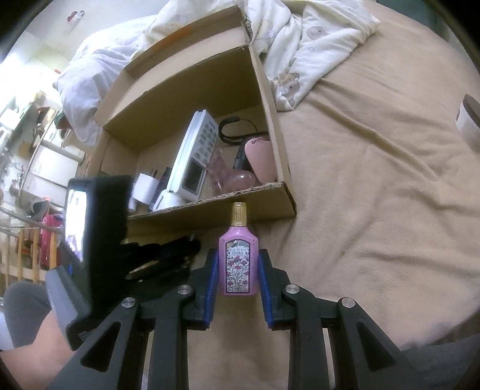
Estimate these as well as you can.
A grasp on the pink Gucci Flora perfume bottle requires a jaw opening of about 25 mm.
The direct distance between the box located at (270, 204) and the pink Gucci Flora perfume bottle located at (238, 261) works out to 48 mm.
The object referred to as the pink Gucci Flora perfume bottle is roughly 61 mm long.
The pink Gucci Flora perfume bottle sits 109 mm from the camera.
